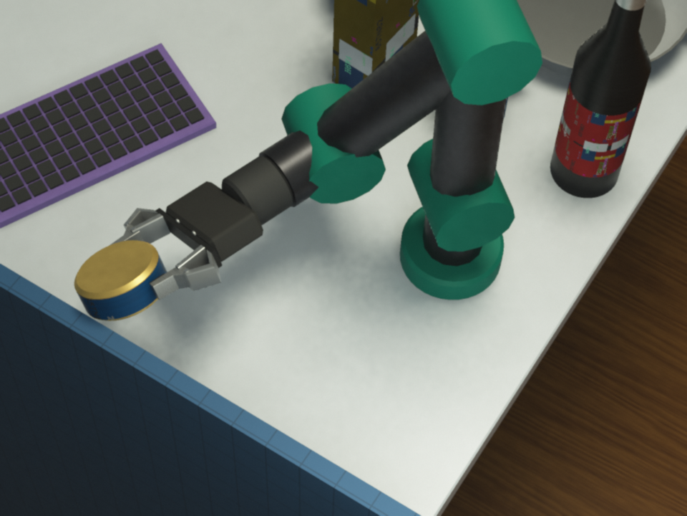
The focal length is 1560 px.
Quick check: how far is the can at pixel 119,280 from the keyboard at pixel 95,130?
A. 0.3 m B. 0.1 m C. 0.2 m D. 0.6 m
A.
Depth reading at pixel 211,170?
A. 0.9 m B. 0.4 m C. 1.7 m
C.
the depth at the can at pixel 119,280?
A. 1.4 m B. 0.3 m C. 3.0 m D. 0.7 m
A.
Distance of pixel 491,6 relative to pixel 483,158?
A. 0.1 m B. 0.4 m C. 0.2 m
C.
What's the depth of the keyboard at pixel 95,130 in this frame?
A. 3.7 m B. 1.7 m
B.
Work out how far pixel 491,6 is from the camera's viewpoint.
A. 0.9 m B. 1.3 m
B.
